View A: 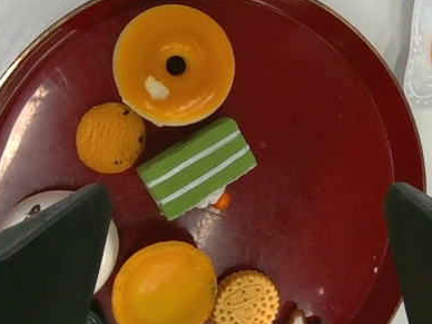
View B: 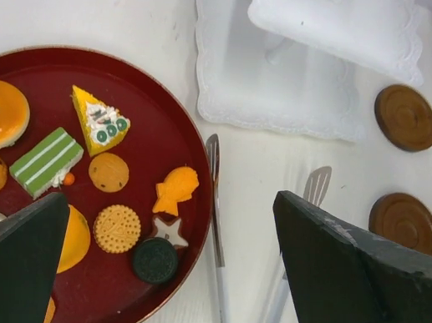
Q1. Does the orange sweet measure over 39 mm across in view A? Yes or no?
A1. Yes

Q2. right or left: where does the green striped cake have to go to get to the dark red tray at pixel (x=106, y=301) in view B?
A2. Right

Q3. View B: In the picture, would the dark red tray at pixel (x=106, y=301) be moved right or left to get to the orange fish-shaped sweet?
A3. Right

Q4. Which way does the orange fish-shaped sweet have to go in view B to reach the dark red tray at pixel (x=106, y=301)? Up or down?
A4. Down

